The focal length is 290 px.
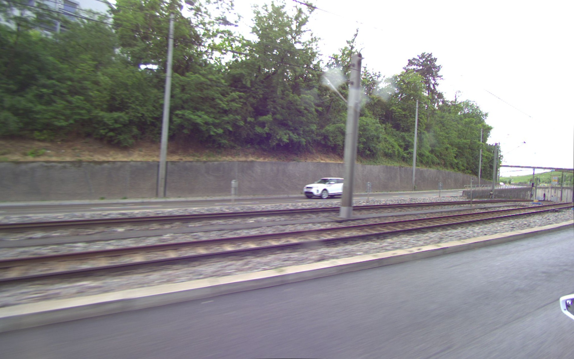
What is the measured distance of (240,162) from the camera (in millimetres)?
22908

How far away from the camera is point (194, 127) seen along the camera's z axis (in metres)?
24.0

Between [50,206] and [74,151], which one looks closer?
[50,206]

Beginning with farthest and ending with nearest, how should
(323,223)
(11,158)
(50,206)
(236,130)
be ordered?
(236,130) > (11,158) > (50,206) > (323,223)

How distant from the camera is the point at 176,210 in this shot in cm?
1154

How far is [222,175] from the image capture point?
71.8 feet

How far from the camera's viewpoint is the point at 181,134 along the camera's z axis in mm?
22267

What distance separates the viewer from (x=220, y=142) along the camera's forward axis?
23.6 metres

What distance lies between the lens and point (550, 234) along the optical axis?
912cm

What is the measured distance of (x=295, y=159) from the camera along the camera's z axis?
85.8 feet

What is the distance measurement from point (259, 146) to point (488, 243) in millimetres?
20810

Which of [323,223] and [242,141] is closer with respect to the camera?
[323,223]

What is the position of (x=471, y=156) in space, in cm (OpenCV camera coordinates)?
(3830, -509, 6177)

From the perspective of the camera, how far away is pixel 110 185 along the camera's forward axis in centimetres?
1751

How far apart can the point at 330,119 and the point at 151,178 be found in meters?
19.2

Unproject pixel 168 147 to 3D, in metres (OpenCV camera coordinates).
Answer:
(-8.76, -2.36, 21.39)

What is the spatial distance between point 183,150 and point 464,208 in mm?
19035

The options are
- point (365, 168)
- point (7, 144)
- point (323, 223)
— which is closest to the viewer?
point (323, 223)

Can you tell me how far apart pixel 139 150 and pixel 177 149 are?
259 cm

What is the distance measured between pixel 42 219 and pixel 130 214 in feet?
8.06

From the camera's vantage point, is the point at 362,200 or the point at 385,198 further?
the point at 385,198

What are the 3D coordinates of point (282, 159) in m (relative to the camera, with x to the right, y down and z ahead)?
(-0.59, -1.91, 25.75)

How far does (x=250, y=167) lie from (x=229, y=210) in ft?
37.7
